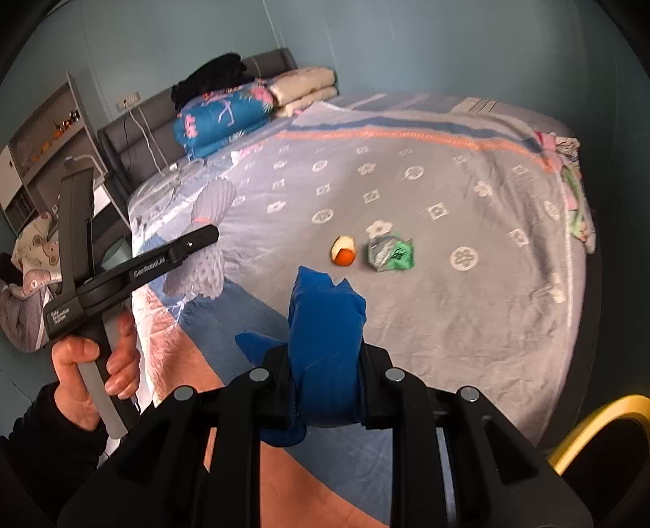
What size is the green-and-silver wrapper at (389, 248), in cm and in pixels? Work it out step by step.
Actual size ≈ 5.8 cm
Edge pixels: (388, 232), (391, 270)
Apparent size = √((391 - 388)² + (270 - 232)²) = 38 px
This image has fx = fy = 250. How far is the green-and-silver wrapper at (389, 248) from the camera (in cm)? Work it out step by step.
Distance = focal length · actual size / apparent size = 250 · 5.8 / 38 = 38.2 cm
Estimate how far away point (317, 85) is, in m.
1.560
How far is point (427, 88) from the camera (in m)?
1.269
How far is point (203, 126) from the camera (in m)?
1.146
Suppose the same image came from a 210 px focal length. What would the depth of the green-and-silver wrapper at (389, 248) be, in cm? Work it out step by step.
Distance = focal length · actual size / apparent size = 210 · 5.8 / 38 = 32.1 cm
